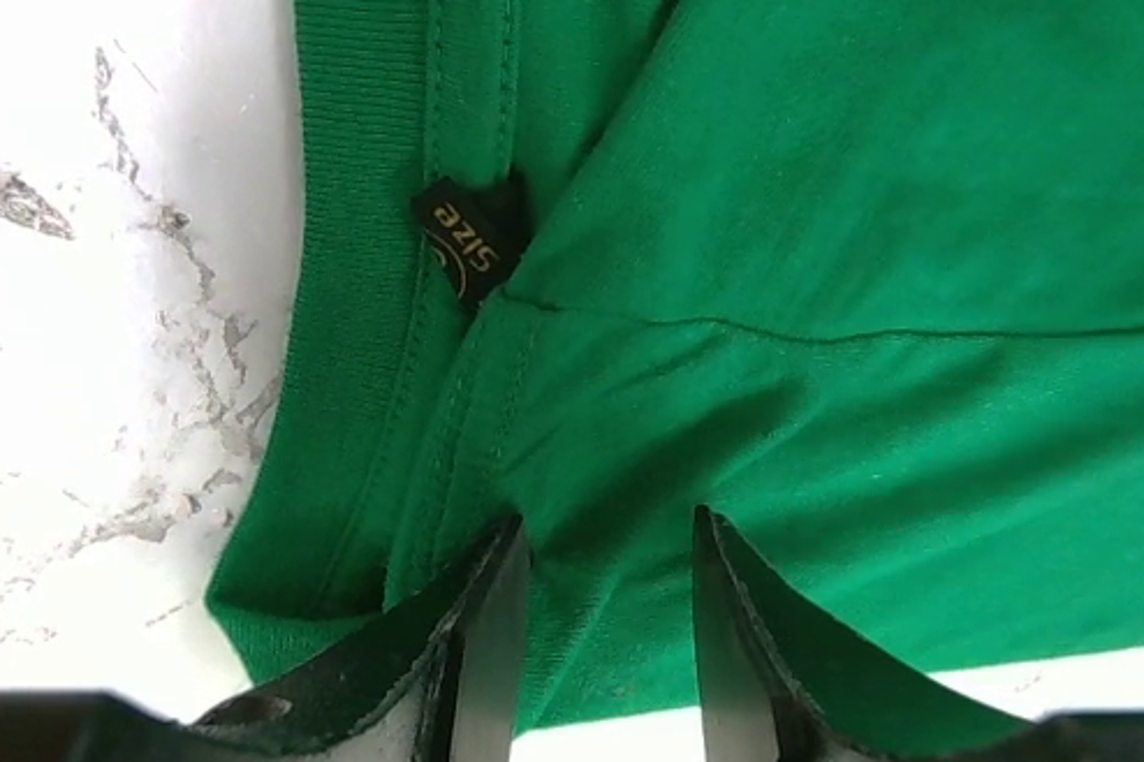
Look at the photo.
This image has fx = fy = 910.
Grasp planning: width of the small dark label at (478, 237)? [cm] 1.2 cm
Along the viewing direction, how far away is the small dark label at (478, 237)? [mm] 118 mm
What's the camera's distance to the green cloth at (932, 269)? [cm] 14.3 cm
